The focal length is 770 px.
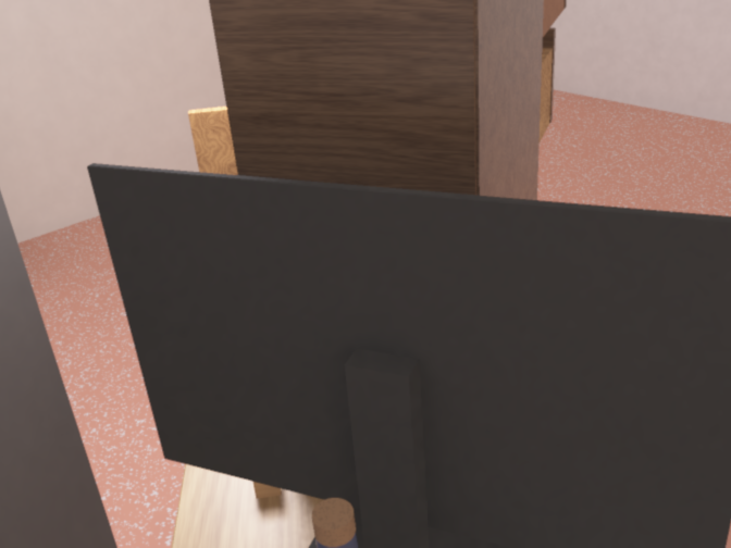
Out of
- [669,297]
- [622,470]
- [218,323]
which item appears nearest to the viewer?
[669,297]

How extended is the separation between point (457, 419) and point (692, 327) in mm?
204

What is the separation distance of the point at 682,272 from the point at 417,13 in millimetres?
290

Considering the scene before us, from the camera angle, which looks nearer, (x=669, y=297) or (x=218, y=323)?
(x=669, y=297)

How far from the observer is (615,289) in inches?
20.74

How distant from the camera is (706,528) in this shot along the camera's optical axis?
0.592m

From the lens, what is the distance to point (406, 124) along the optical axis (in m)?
0.669

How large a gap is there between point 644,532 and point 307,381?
30.3 cm

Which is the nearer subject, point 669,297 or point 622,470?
point 669,297

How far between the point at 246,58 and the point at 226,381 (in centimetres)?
29.8

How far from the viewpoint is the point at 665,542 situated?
61.3cm

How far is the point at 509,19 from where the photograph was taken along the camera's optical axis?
0.717 m

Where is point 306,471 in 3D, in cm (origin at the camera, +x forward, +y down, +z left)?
(74.1, 19.0, 5.7)

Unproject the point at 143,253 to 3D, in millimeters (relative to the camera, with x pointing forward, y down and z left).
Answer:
(686, -18, 199)

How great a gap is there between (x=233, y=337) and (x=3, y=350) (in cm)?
59.0

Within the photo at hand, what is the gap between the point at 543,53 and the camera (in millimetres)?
1020

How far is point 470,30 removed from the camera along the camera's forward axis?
61.1 cm

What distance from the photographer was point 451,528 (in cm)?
70.1

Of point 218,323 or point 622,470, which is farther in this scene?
point 218,323

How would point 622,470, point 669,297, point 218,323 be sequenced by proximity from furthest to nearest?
point 218,323 > point 622,470 > point 669,297

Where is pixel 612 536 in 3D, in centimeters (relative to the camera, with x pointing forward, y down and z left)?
(63.2, 21.5, -20.2)

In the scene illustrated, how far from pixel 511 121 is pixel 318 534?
452 mm

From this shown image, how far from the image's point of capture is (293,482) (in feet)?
2.481
